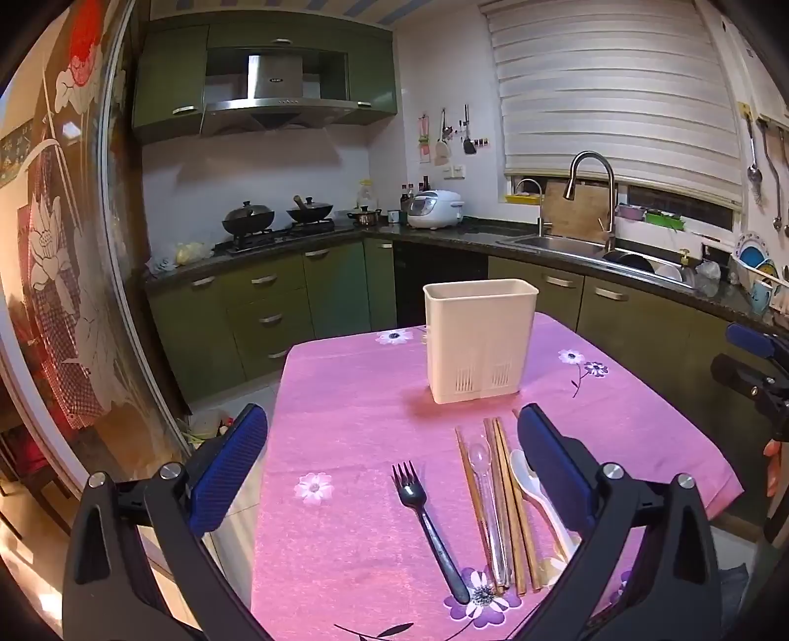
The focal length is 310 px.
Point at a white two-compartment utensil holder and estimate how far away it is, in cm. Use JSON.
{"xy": [478, 321], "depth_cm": 35.7}
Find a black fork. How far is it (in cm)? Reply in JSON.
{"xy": [412, 495], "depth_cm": 27.1}
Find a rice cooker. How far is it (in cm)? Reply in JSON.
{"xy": [431, 210], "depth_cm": 148.9}
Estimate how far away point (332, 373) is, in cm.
50.3
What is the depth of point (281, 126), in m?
1.630
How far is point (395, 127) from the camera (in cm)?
187.1
